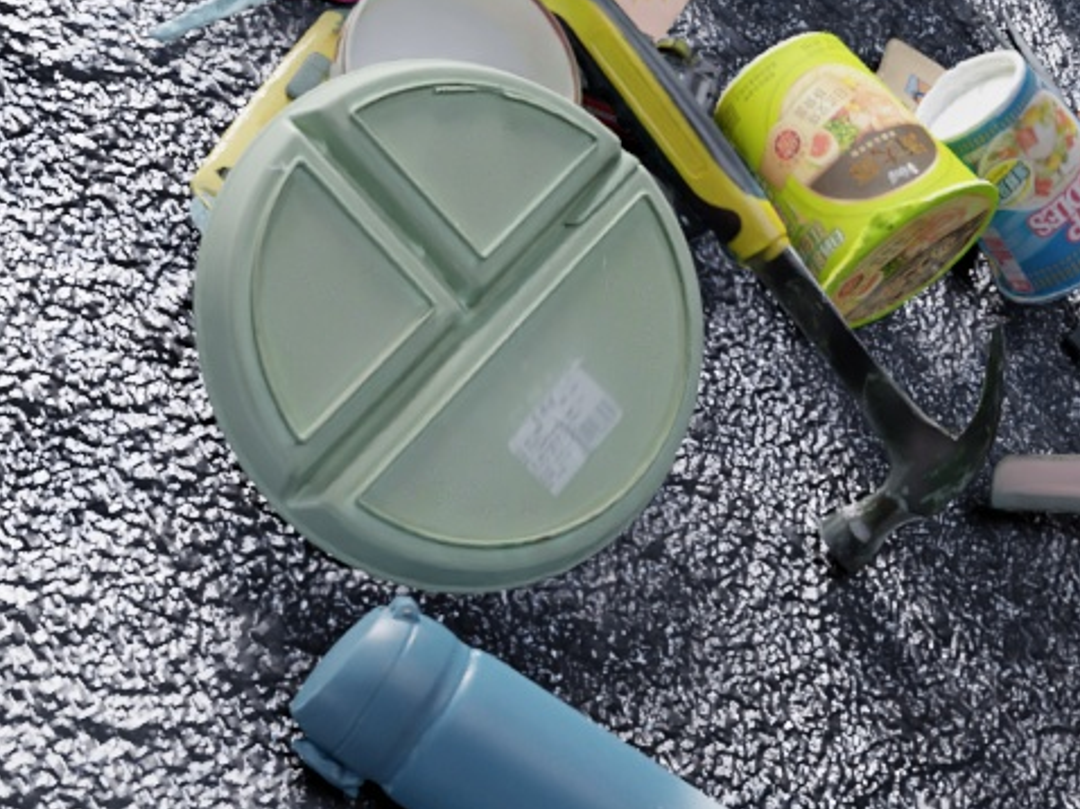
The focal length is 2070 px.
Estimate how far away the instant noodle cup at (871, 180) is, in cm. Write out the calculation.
Opposite edges: (770, 48), (936, 280)
Physical size across the line of sight ≈ 14.4 cm
Apparent size = √((936 - 770)² + (280 - 48)²) = 285 px
Depth = focal length · physical size / apparent size = 2070 · 14.4 / 285 = 104.6 cm
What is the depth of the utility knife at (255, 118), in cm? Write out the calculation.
Opposite edges: (347, 13), (189, 206)
Physical size across the line of sight ≈ 11.1 cm
Apparent size = √((347 - 189)² + (206 - 13)²) = 249 px
Depth = focal length · physical size / apparent size = 2070 · 11.1 / 249 = 92.3 cm
